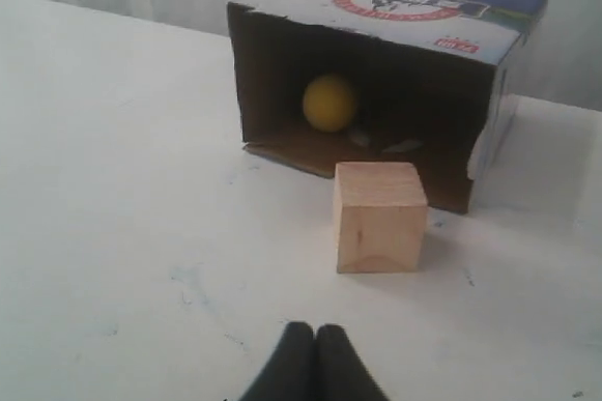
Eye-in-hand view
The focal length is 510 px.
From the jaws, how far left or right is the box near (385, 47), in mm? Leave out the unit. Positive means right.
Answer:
+59
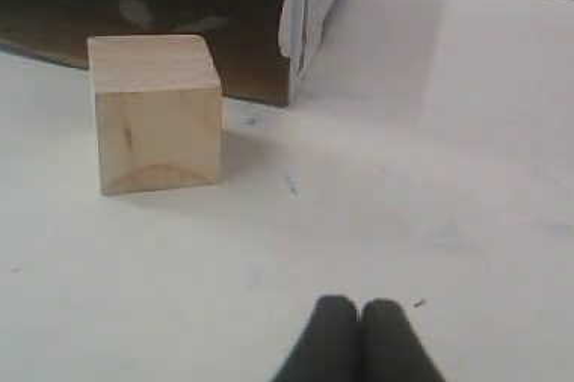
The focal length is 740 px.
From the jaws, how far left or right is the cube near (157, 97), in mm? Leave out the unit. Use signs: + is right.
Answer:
-94
